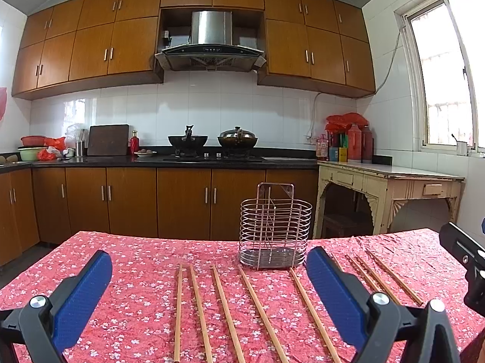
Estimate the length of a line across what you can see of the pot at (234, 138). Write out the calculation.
Physical span ≈ 30.8 cm
Opposite edges: (217, 137), (257, 138)
Apparent span = √((257 - 217)² + (138 - 137)²) = 40 px
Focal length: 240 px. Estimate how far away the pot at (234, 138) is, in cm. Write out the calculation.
Distance from the camera = focal length × physical span / apparent span = 240 × 30.8 / 40 = 184.8 cm
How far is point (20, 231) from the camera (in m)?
1.402
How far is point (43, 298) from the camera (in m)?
0.065
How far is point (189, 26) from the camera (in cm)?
194.1
